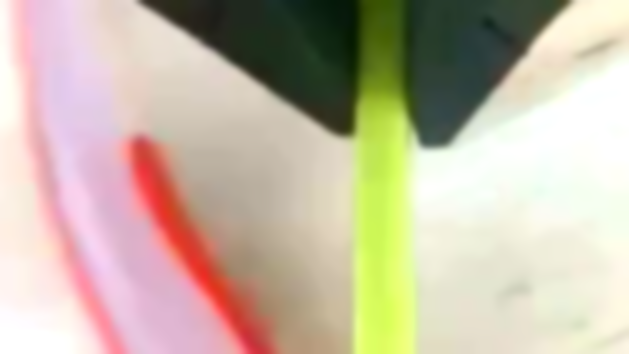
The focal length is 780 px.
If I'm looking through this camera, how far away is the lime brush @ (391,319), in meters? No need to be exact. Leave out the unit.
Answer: 0.09
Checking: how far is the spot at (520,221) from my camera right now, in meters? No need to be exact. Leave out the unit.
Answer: 0.12
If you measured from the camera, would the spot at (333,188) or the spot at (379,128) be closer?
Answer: spot at (379,128)
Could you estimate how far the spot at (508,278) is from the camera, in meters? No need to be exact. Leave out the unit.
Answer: 0.12
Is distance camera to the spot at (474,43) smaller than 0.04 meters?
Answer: Nope.
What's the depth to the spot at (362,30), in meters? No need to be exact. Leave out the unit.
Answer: 0.10
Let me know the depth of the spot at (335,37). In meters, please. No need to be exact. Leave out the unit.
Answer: 0.09
